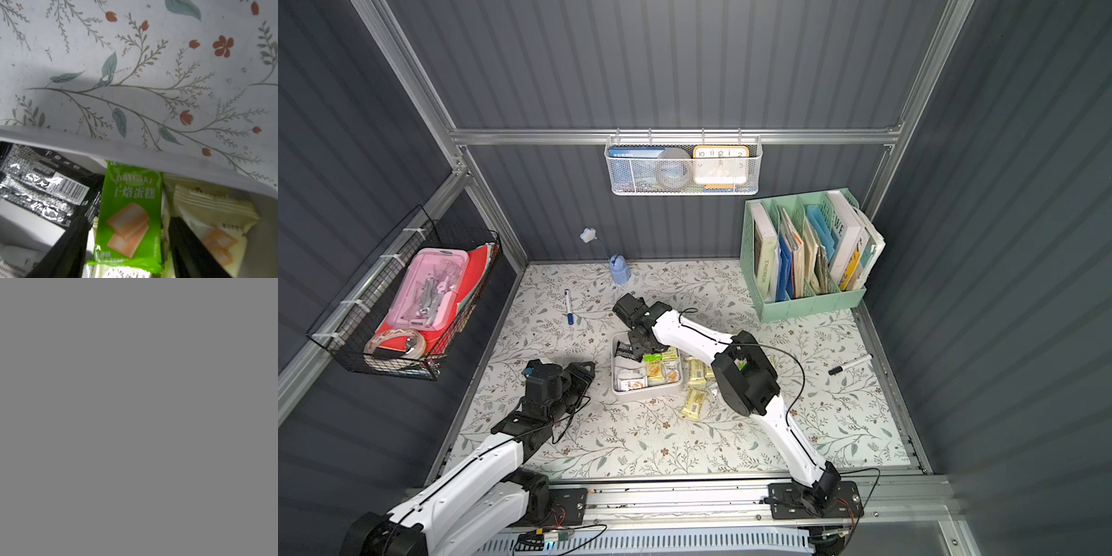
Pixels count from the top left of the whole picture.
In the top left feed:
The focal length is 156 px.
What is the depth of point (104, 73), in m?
0.129
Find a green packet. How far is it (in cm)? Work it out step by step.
Position in the image: (129, 192)
Edge pixels: (99, 212), (161, 223)
Apparent size = √((161 - 99)² + (223 - 212)²) = 63 px
True size ≈ 4.3 cm
Depth = focal length · true size / apparent size = 156 · 4.3 / 63 = 10.6 cm
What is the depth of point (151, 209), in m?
0.107
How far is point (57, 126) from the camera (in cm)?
13.1
